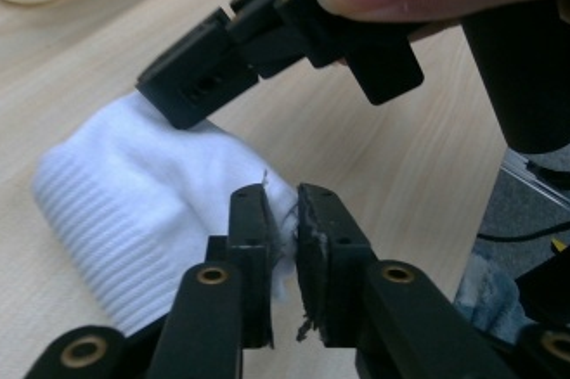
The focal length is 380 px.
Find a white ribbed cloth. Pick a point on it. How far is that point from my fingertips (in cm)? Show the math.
Where the fingertips would meet: pixel (283, 213), depth ≈ 11.4 cm
White ribbed cloth: pixel (137, 182), depth ≈ 12.2 cm
Ahead = object depth − fingertip depth = 12.2 − 11.4 = 0.8 cm
Right of the fingertips ≈ -4.6 cm
Down from the fingertips ≈ -0.9 cm
Distance = √(ahead² + right² + down²) = √(0.8² + (-4.6)² + (-0.9)²) = 4.8 cm
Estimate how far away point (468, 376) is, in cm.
4.8
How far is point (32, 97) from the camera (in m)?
0.176
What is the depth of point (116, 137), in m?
0.126
